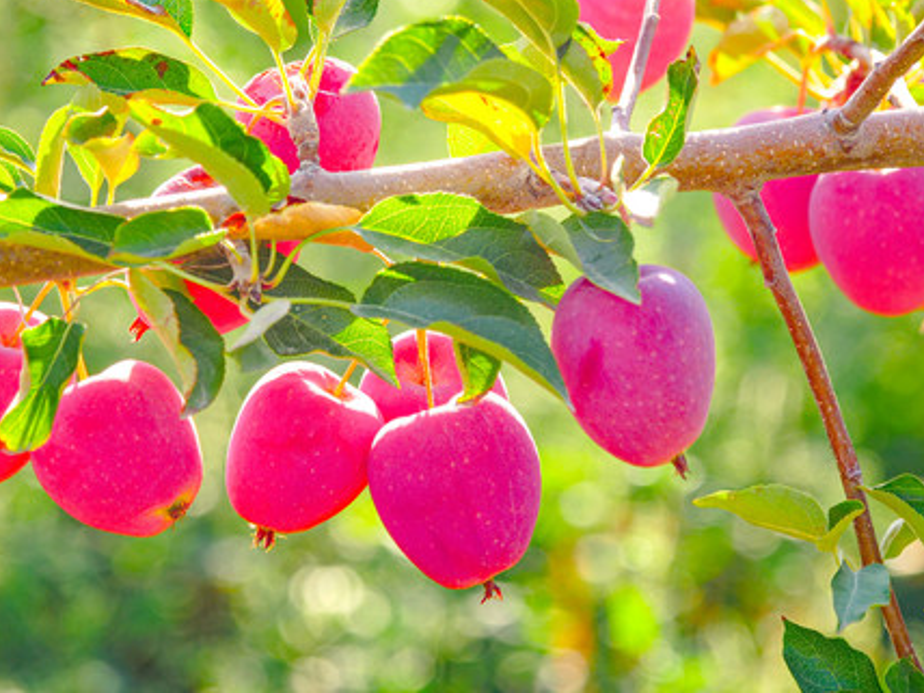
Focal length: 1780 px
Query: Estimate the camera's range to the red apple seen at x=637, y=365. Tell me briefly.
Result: Its depth is about 0.420 meters.
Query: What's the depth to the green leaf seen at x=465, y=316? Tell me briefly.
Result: Close to 0.395 meters.
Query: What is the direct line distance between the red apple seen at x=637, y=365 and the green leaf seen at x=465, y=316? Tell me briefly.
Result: About 0.050 meters, straight-line.
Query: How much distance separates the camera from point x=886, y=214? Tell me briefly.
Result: Depth: 0.556 meters.
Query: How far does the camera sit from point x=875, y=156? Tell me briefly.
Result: 0.470 meters.
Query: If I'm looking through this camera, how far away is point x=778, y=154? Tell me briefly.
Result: It's about 0.464 meters away.
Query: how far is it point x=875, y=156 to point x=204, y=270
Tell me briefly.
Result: approx 0.179 meters
